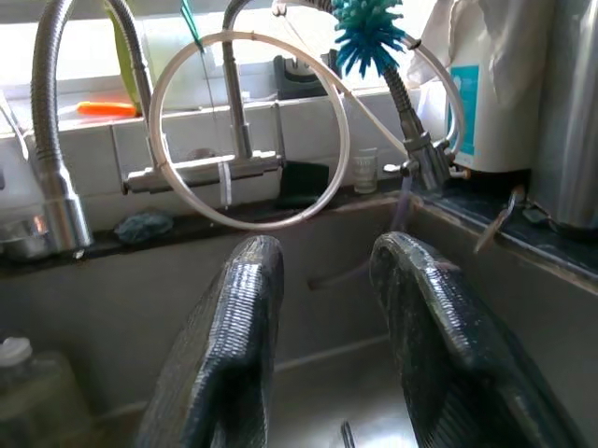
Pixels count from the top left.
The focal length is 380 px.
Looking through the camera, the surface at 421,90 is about 49.8 centimetres away.
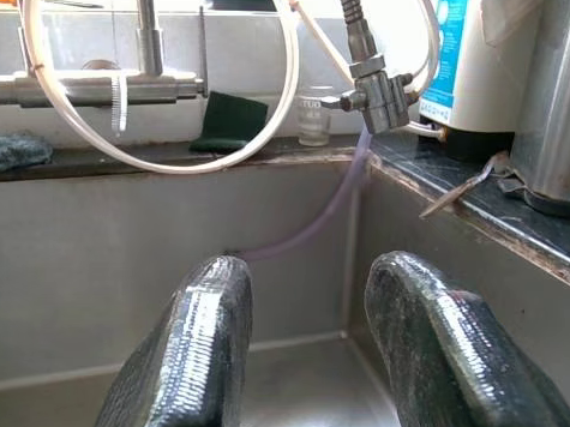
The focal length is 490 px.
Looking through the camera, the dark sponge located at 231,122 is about 50.5 centimetres away.
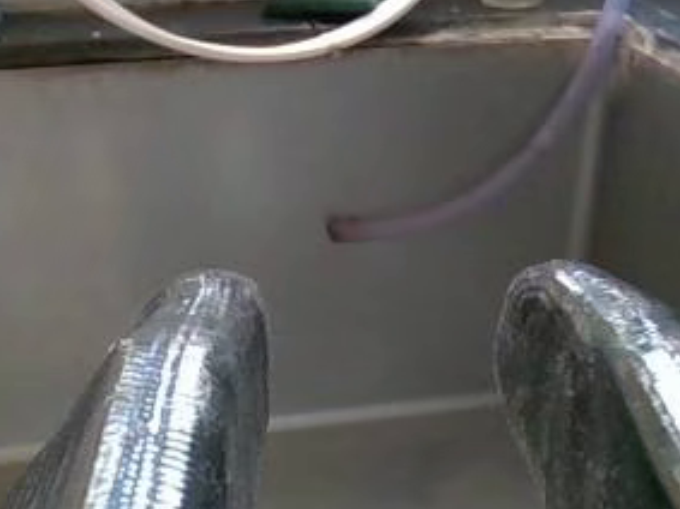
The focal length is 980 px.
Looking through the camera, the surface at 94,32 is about 45.1 centimetres away.
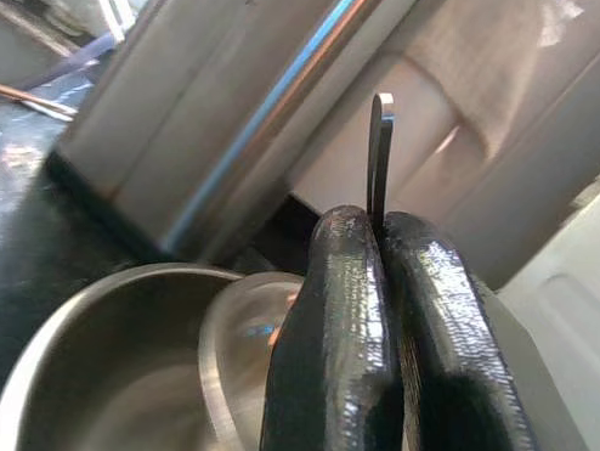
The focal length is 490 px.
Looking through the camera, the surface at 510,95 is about 37.3 centimetres away.
